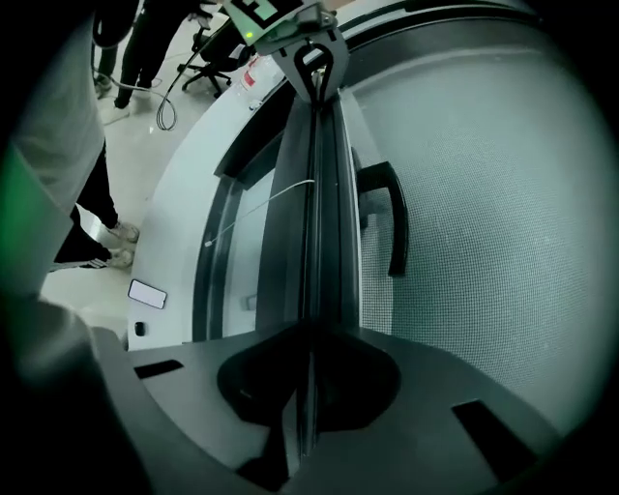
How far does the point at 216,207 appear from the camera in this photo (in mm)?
661

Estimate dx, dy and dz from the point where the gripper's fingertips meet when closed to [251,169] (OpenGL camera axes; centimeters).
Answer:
(-28.2, 43.3, -51.6)

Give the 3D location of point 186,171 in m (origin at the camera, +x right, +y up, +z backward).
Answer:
(-0.637, 0.391, -0.552)

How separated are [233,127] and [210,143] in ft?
0.737

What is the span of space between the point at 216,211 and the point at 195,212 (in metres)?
0.102

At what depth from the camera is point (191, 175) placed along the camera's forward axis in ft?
1.879

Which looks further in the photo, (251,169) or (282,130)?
(251,169)

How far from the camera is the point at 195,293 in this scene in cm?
55.8

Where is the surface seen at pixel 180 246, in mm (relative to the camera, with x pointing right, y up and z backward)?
(-608, 12, -540)

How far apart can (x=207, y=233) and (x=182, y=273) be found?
0.223 metres

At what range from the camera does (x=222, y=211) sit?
677 millimetres

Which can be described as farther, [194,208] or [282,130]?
[194,208]

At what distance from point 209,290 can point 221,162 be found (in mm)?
619

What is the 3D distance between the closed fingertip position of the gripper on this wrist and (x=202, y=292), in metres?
0.703

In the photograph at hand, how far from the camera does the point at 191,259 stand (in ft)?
1.874

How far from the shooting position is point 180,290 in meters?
0.516

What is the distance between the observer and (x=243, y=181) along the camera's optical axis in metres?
0.701

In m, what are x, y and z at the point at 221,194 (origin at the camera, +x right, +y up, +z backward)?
(-0.486, 0.288, -0.681)

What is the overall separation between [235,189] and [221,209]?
0.442 feet

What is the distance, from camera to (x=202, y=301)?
566 millimetres

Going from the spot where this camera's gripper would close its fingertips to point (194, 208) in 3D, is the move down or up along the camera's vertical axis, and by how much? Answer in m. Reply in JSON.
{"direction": "up", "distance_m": 0.253}

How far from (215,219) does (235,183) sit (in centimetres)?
23.7

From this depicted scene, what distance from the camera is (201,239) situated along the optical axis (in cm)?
61.8
